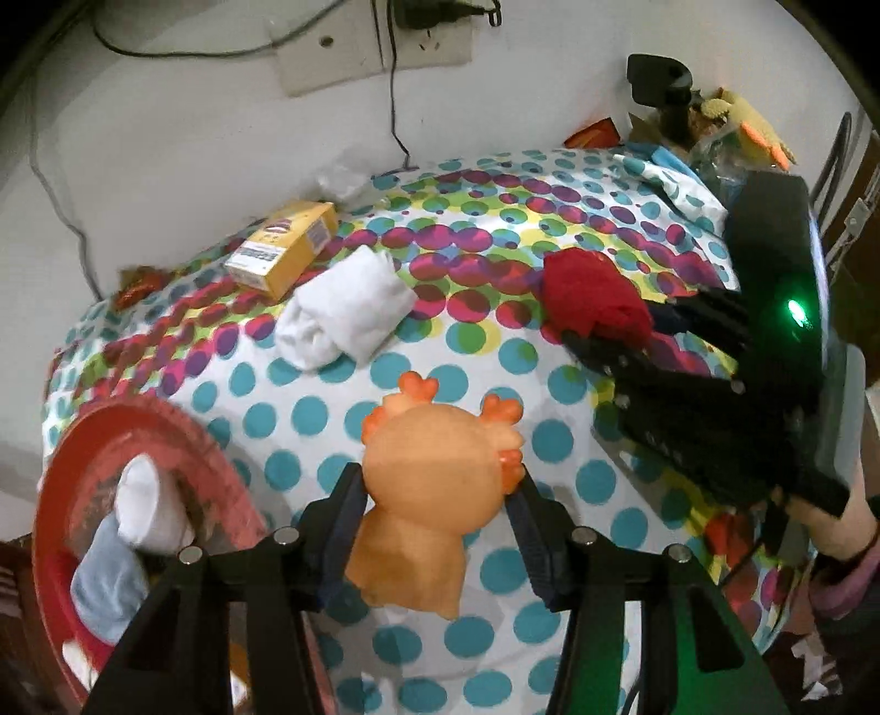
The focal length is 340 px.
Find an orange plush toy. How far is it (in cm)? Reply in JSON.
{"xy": [441, 467], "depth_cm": 10.0}
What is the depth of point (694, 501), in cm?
14.6
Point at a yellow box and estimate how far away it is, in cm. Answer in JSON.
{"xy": [270, 262], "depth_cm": 20.8}
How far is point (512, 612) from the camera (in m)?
0.133
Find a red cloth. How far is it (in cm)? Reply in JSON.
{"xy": [584, 296], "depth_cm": 15.8}
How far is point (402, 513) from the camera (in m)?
0.100
